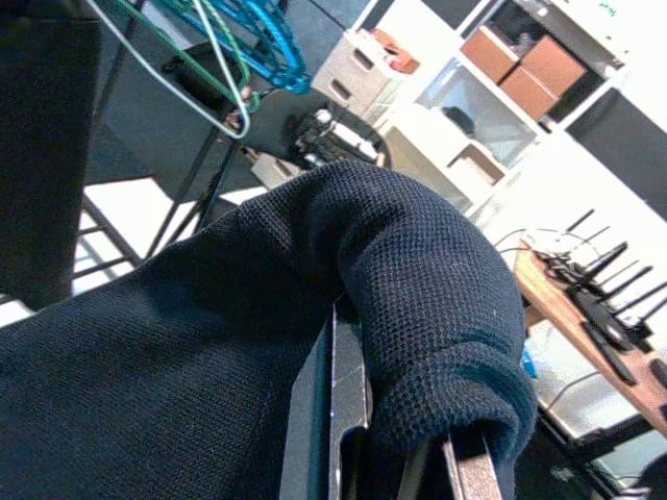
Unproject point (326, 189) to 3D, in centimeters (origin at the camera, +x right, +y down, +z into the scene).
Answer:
(-0.2, -1.4, 9.7)

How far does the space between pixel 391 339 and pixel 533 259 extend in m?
1.290

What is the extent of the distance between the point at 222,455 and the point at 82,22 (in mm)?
445

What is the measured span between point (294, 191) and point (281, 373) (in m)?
0.045

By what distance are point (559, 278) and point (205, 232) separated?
51.15 inches

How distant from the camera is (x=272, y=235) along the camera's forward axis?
0.105m

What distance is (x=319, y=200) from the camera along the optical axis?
0.098 metres

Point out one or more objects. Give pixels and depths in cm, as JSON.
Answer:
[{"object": "knit cloth", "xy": [417, 302], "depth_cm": 6.9}]

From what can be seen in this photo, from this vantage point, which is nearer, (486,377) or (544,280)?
(486,377)

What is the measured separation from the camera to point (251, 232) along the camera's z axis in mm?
107

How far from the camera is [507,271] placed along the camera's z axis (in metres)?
0.086

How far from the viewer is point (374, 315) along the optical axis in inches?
2.82

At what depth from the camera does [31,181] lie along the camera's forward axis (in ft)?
1.453

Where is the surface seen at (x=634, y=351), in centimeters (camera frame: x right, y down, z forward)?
(84.3, 29.6, 117.3)

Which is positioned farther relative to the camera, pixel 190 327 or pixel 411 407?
pixel 190 327

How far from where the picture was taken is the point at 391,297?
71 millimetres

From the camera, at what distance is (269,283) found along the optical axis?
109mm

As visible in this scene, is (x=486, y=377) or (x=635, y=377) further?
(x=635, y=377)
